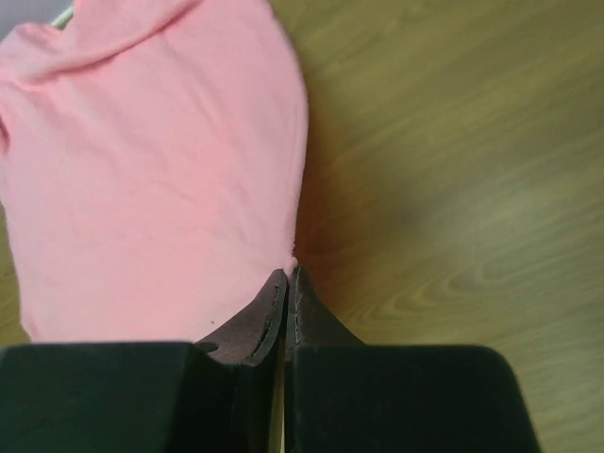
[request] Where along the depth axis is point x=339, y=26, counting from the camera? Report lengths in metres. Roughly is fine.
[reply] About 0.32 m
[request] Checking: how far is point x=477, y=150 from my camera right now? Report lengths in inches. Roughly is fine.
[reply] About 10 in
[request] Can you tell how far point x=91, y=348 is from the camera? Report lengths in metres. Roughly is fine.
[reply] About 0.03 m
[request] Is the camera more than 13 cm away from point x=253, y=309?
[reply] No
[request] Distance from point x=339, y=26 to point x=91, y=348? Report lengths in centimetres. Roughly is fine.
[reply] About 34 cm
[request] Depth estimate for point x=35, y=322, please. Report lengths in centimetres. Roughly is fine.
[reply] About 41 cm
